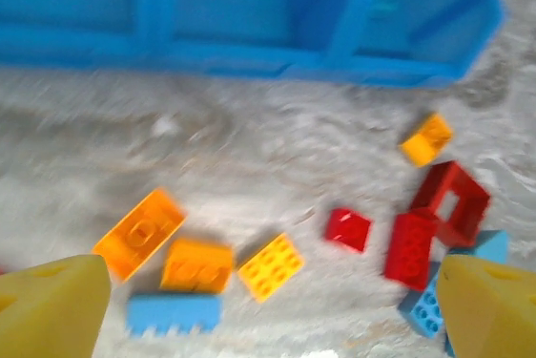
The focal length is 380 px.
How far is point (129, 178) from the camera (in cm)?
29.8
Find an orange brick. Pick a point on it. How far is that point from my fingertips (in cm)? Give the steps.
Where the fingertips would meet: at (272, 276), depth ≈ 9.3 cm
Orange brick: at (154, 220), depth ≈ 25.9 cm
Forward = object depth − fingertip depth = 25.9 − 9.3 = 16.6 cm
Right of the fingertips ≈ -7.9 cm
Down from the fingertips ≈ 2.4 cm
Straight-line distance = √(forward² + right² + down²) = √(16.6² + (-7.9)² + 2.4²) = 18.5 cm
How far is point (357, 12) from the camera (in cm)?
29.4
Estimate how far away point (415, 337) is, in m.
0.347
